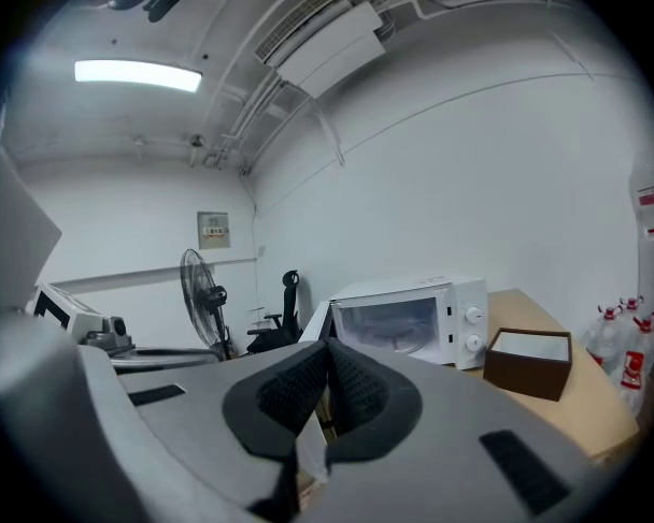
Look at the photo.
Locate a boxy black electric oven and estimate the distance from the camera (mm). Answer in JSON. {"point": null, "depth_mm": null}
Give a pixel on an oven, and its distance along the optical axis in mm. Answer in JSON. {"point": [408, 319], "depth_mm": 647}
